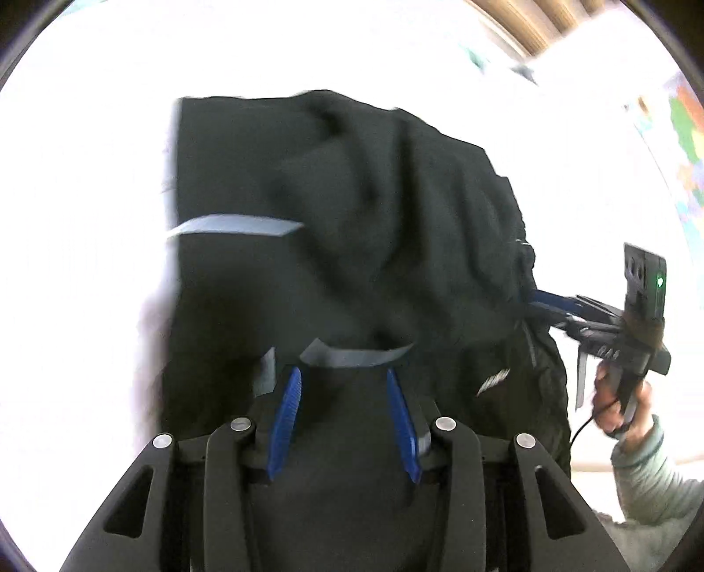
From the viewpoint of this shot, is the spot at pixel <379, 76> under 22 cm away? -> no
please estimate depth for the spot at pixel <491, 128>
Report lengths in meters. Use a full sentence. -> The range from the camera to the spot at pixel <491, 128> is 0.452 m.
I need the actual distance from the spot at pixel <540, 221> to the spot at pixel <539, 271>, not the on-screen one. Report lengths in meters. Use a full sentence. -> The real-world distance between the spot at pixel <540, 221> and the spot at pixel <539, 271> is approximately 0.134 m.
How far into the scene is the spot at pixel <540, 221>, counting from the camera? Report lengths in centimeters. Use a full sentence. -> Looking through the camera, the spot at pixel <540, 221> is about 49.1 cm away.
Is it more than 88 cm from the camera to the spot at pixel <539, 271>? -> no
